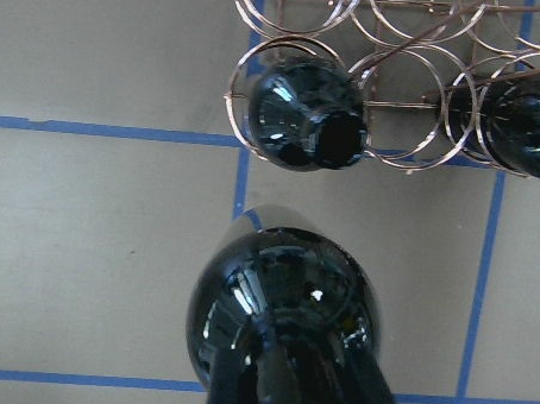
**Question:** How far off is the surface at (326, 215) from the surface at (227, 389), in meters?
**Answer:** 0.382 meters.

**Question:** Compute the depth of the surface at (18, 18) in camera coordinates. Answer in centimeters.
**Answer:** 45.4 centimeters.

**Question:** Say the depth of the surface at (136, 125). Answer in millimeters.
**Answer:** 480 millimeters.

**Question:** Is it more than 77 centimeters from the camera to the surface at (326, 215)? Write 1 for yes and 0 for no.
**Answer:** 0

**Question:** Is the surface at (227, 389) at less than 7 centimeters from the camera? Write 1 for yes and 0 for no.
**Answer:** 0

